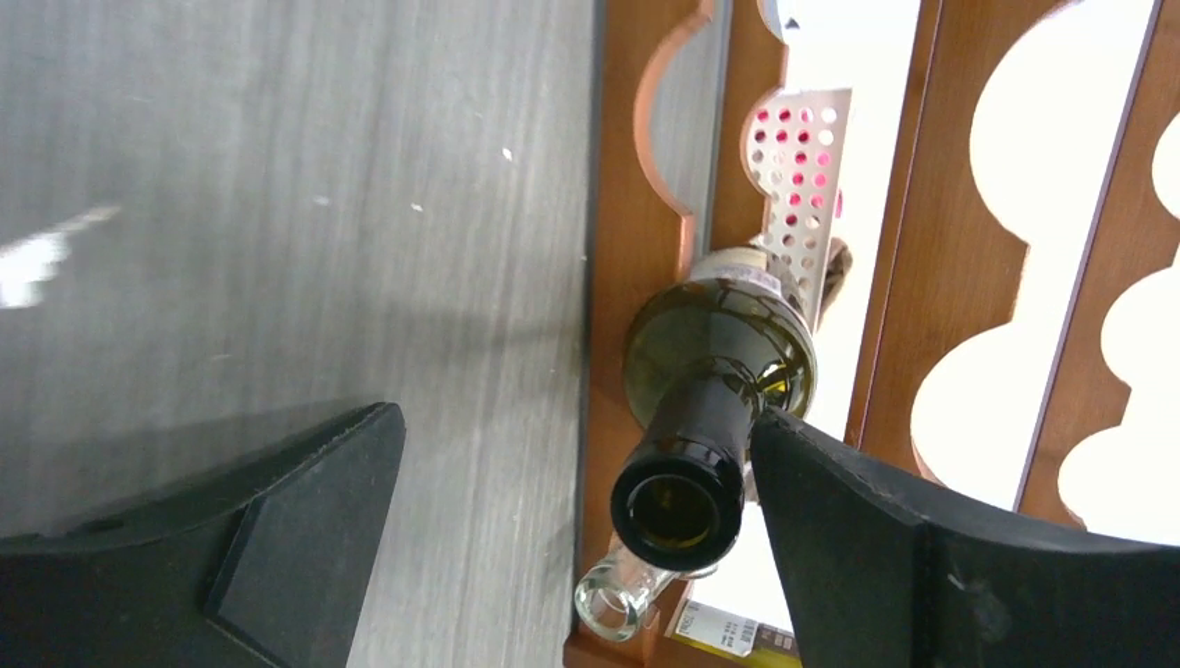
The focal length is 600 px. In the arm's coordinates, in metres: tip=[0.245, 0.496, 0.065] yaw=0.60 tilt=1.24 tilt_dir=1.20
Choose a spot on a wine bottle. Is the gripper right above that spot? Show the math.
Wine bottle: pixel (718, 358)
Spot straight below the gripper: (570, 414)
Gap right in the picture ≈ 0.071 m
Gap up in the picture ≈ -0.006 m (measured parallel to the ground, though from here the point appears above the landing spot)
Picture right, in the arm's axes = (cos(yaw), sin(yaw)) = (cos(0.60), sin(0.60)) = (0.825, 0.565)
Picture up, in the arm's axes = (-sin(yaw), cos(yaw)) = (-0.565, 0.825)
Move = gap right · picture right + gap up · picture up = 0.071 · (0.825, 0.565) + (-0.006) · (-0.565, 0.825) = (0.062, 0.035) m
New position = tip + move = (0.245, 0.496) + (0.062, 0.035) = (0.307, 0.531) m
Length of the move = √(0.062² + 0.035²) = 0.071 m
Lined up (within 0.02 m)? 0.071 ≥ 0.02, so no
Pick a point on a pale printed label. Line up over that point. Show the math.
Pale printed label: pixel (718, 629)
Spot straight below the gripper: (570, 414)
Gap right in the picture ≈ 0.181 m
Gap up in the picture ≈ -0.219 m
Picture right, in the arm's axes = (cos(yaw), sin(yaw)) = (cos(0.60), sin(0.60)) = (0.825, 0.565)
Picture up, in the arm's axes = (-sin(yaw), cos(yaw)) = (-0.565, 0.825)
Move = gap right · picture right + gap up · picture up = 0.181 · (0.825, 0.565) + (-0.219) · (-0.565, 0.825) = (0.273, -0.078) m
New position = tip + move = (0.245, 0.496) + (0.273, -0.078) = (0.518, 0.418) m
Length of the move = √(0.273² + (-0.078)²) = 0.284 m
Lined up before moving (within 0.02 m)? 0.284 ≥ 0.02, so no
